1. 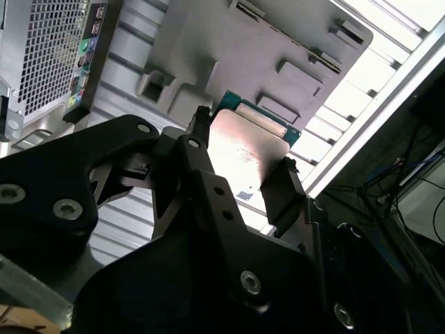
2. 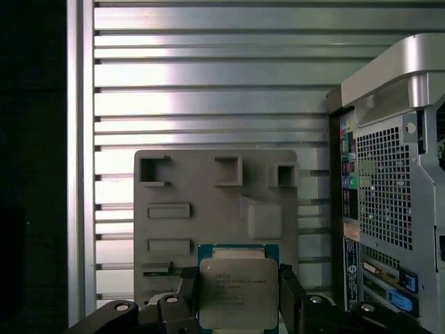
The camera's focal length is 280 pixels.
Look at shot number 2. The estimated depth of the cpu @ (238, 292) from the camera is 14.8 cm.
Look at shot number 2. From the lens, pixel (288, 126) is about 38.1 cm away.
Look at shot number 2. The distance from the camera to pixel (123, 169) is 37.3 cm.
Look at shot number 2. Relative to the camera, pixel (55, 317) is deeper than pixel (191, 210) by 81.0 cm.
